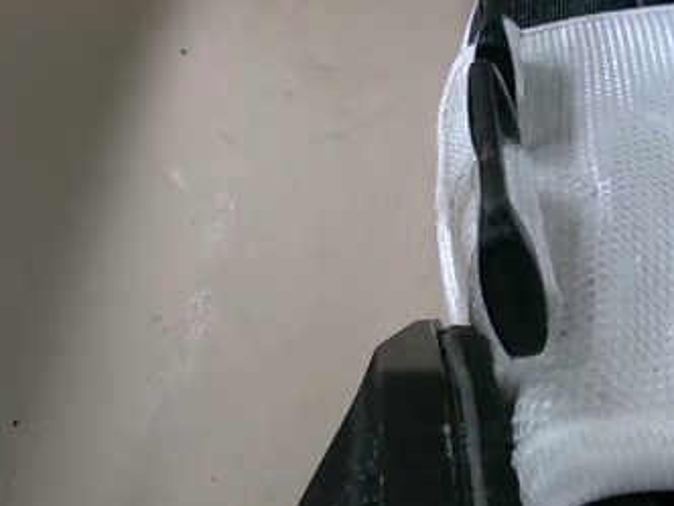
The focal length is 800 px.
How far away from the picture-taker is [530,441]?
6.1 centimetres

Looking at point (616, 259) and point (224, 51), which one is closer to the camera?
point (616, 259)

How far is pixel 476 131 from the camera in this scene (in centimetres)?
8.8

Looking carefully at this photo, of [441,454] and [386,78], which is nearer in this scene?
[441,454]

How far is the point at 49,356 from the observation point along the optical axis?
0.466ft

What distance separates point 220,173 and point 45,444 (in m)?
0.059

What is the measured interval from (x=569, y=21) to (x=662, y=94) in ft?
0.072

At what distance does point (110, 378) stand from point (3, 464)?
21 mm

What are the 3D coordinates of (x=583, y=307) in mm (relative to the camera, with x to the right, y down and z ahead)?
(23, 5, 71)

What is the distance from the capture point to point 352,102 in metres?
0.164

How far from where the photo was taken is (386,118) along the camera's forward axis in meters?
0.159

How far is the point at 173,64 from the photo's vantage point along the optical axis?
182 mm

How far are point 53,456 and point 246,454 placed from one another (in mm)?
32

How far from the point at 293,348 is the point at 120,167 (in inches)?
2.36

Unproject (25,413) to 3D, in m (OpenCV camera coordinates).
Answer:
(-0.052, 0.027, 0.136)

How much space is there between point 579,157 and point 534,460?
0.043 m

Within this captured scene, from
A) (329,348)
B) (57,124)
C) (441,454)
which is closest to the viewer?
(441,454)

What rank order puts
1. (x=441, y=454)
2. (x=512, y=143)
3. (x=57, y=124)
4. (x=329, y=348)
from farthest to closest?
(x=57, y=124), (x=329, y=348), (x=512, y=143), (x=441, y=454)

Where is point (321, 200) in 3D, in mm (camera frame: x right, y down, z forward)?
(-3, -10, 150)

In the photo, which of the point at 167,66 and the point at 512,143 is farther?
the point at 167,66

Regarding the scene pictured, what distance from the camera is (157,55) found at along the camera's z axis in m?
0.185

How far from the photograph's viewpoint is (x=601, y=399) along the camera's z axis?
0.207 ft

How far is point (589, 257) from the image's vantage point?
77mm
